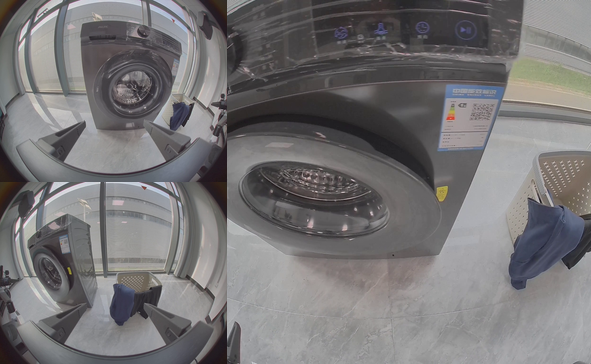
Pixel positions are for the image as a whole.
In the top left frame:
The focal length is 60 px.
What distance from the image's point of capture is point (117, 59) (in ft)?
0.811

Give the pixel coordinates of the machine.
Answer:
(132,76)

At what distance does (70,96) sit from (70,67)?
0.575 meters

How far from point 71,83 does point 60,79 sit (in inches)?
9.52

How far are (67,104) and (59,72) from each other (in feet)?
1.917

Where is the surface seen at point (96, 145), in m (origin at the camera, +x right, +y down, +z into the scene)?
(-0.157, 0.496, 0.438)

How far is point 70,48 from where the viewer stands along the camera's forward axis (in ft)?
2.658

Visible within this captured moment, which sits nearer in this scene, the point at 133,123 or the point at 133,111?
the point at 133,111

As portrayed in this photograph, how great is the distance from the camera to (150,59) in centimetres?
24.8

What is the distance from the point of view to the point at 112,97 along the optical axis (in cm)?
38.3

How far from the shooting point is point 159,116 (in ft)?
2.363

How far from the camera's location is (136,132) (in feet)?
1.823

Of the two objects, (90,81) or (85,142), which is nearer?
(90,81)

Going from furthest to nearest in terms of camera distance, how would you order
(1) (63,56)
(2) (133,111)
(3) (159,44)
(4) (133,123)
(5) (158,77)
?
(1) (63,56) > (4) (133,123) > (2) (133,111) > (5) (158,77) > (3) (159,44)

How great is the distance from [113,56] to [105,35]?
0.337 feet

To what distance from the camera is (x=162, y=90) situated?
0.320 m

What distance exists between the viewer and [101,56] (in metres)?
0.262

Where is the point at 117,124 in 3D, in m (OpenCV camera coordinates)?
(0.037, 0.303, 0.514)
